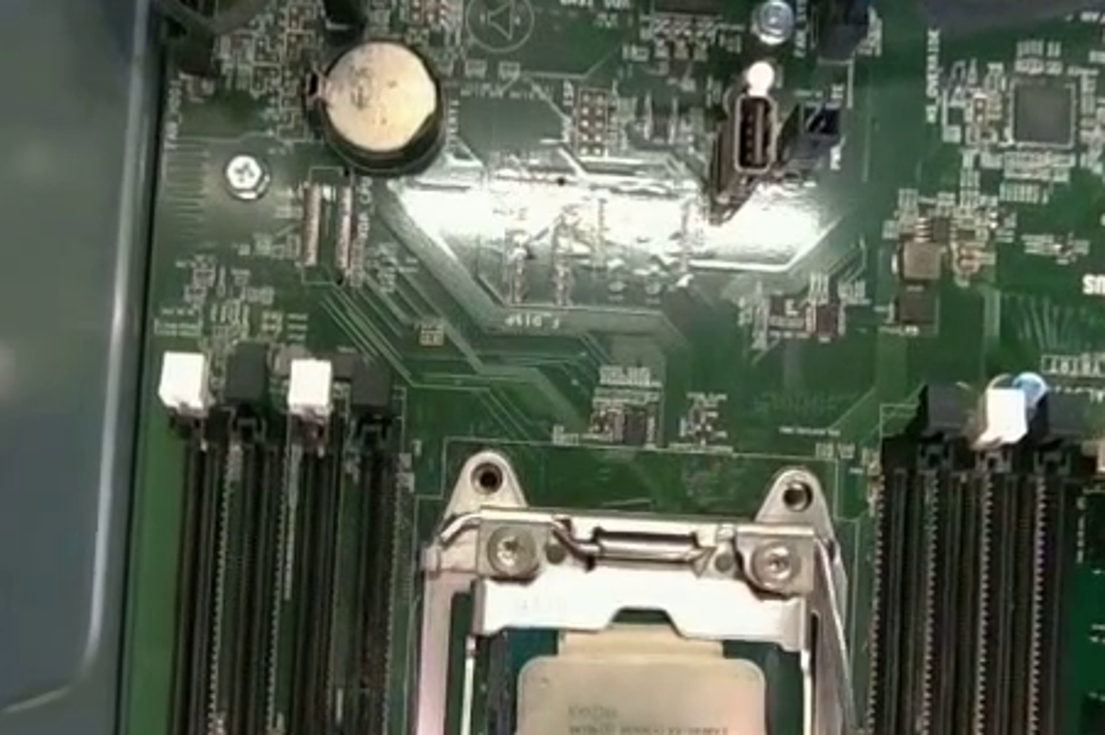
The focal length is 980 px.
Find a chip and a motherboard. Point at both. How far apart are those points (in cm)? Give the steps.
Chip: pixel (1044, 106), depth ~ 18.1 cm
Motherboard: pixel (728, 429), depth ~ 17.7 cm
Difference in the image plane ~ 8.7 cm
Depth difference = 18.1 - 17.7 = 0.4 cm
Straight-line distance = sqrt(difference in the image plane**2 + depth difference**2) = sqrt(8.7**2 + 0.4**2) = 8.7 cm
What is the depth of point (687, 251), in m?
0.18
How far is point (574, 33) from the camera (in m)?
0.18
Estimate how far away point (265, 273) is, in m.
0.17
